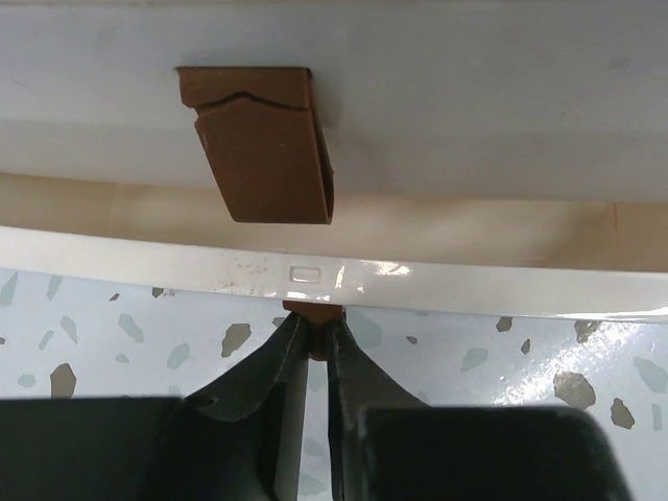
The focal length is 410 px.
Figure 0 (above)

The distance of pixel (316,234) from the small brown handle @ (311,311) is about six centimetres.
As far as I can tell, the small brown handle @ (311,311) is thirteen centimetres from the camera.
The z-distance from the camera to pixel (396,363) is eighteen centimetres.
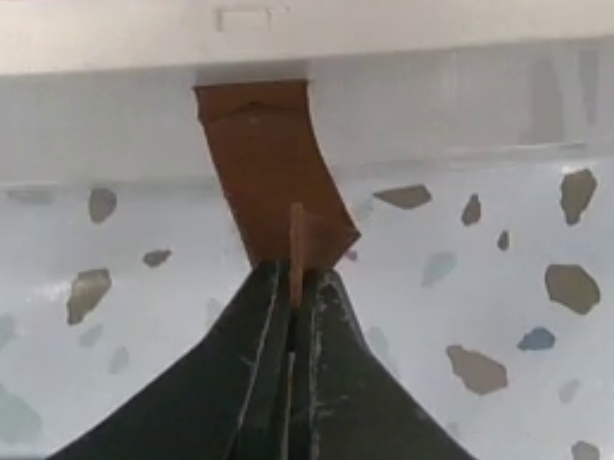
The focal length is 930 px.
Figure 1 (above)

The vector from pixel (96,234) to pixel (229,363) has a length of twenty centimetres.
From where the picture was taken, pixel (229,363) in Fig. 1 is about ten centimetres away.
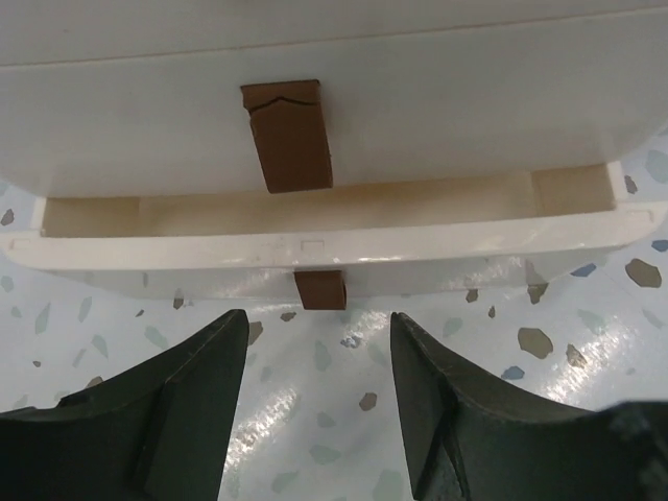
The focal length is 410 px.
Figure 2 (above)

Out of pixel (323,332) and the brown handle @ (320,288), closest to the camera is the brown handle @ (320,288).
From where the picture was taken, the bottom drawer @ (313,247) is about sixteen centimetres away.
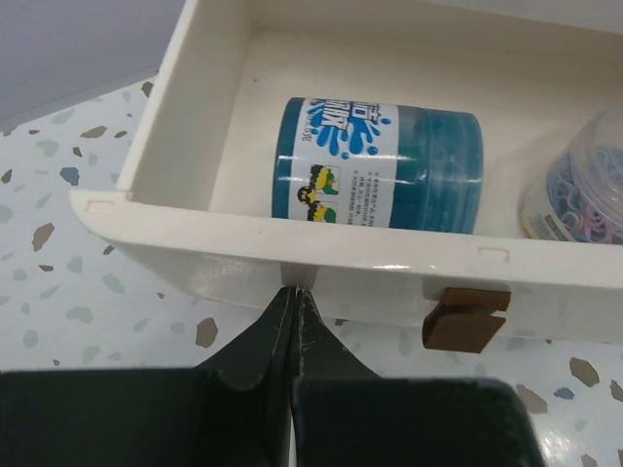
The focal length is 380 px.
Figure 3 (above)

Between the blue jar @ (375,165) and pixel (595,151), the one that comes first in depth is the blue jar @ (375,165).
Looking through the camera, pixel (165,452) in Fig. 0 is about four centimetres away.
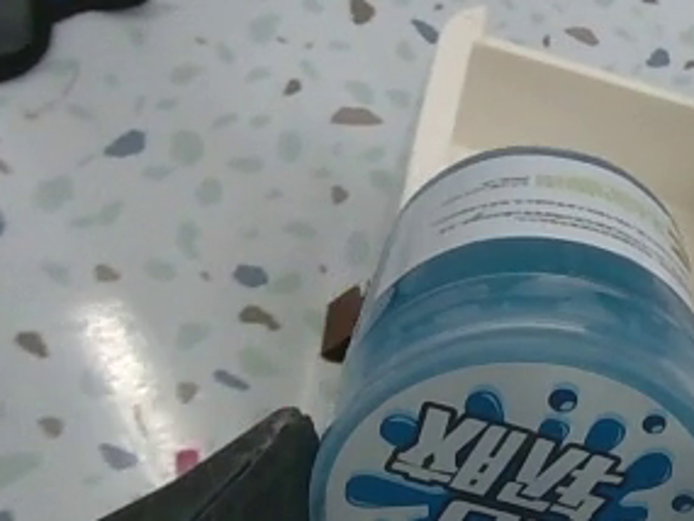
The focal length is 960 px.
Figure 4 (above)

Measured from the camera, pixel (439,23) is fifty-seven centimetres away.
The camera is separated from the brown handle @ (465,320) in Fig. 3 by thirteen centimetres.
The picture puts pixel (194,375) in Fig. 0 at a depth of nineteen centimetres.
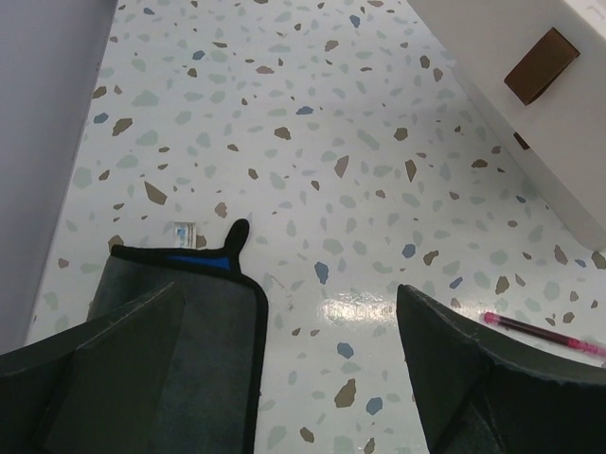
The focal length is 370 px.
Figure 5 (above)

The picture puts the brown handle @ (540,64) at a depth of twenty centimetres.
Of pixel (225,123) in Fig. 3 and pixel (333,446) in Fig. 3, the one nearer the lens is pixel (333,446) in Fig. 3.
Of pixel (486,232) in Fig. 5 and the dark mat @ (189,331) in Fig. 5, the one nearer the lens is the dark mat @ (189,331) in Fig. 5.
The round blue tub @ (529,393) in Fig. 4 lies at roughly twelve centimetres from the camera.
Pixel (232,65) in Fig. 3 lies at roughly twenty-one centimetres from the camera.
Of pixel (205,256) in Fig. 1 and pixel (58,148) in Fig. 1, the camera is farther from pixel (205,256) in Fig. 1.
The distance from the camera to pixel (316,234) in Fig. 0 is nineteen centimetres.
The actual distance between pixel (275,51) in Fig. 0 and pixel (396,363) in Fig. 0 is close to fifteen centimetres.
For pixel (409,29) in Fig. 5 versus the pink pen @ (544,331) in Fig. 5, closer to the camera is the pink pen @ (544,331) in Fig. 5.
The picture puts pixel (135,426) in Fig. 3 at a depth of three centimetres.
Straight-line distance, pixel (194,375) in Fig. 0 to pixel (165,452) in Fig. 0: seventeen centimetres.
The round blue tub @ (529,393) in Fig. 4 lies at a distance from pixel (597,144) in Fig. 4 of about thirty-two centimetres.
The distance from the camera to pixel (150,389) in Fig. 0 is nineteen centimetres.
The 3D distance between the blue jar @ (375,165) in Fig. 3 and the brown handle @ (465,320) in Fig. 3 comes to six centimetres.
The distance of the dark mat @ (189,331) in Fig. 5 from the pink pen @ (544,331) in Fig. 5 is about thirty-two centimetres.
